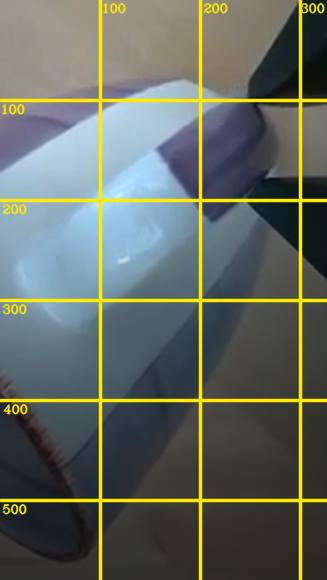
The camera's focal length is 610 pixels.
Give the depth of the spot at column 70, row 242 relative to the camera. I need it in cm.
about 10.0 cm
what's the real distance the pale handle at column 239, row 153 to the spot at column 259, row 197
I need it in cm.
about 0.8 cm
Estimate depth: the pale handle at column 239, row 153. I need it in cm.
about 9.8 cm
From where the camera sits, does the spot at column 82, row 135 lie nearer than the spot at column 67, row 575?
yes
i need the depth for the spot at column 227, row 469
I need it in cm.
about 32.7 cm
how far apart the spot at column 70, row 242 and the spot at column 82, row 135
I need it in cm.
about 3.5 cm
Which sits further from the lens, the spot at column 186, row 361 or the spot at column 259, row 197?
the spot at column 186, row 361
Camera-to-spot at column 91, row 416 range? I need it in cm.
about 10.9 cm
